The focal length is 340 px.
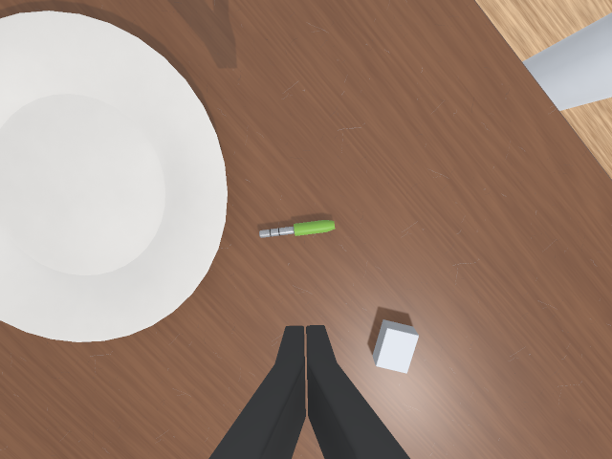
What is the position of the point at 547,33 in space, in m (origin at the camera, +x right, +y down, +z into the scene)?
(0.586, -0.475, 0.820)

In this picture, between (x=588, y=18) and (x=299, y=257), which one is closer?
(x=299, y=257)

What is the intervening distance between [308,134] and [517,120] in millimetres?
170

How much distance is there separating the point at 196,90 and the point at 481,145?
0.237m

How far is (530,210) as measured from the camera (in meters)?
0.284

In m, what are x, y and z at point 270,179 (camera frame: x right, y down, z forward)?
(-0.030, -0.042, 0.285)

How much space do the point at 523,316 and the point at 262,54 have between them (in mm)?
316

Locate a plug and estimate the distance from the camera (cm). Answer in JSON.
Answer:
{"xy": [300, 229], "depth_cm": 28.0}

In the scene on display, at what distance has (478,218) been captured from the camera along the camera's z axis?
28.6 centimetres

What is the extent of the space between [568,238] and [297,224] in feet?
0.755

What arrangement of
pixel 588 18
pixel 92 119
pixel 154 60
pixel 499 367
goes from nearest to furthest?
pixel 154 60
pixel 92 119
pixel 499 367
pixel 588 18

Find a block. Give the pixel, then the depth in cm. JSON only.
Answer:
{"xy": [395, 346], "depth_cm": 28.7}

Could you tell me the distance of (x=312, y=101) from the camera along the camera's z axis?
27.4 centimetres

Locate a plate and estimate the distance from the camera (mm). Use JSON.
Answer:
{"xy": [99, 180], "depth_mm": 284}

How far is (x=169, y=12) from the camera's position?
26.7 centimetres

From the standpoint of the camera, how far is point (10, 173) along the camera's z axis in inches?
11.22

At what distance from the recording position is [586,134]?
0.854 m

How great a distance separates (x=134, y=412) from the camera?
1.056ft

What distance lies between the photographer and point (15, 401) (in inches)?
12.71

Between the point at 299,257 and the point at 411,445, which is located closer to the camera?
the point at 299,257
